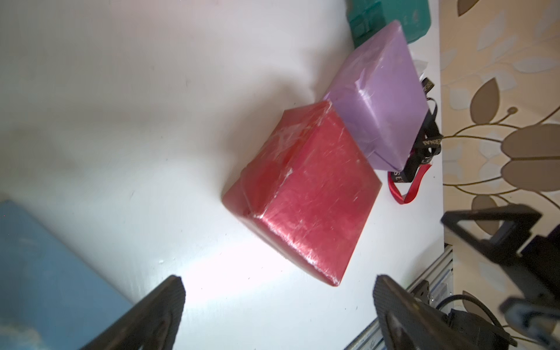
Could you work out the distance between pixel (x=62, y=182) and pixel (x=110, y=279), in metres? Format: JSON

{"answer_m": 0.080}

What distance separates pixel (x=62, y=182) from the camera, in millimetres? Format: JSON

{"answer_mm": 144}

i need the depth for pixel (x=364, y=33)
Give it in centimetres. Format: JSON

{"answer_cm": 30.6}

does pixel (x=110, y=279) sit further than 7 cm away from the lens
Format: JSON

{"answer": true}

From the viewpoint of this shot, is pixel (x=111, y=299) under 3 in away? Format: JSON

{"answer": false}

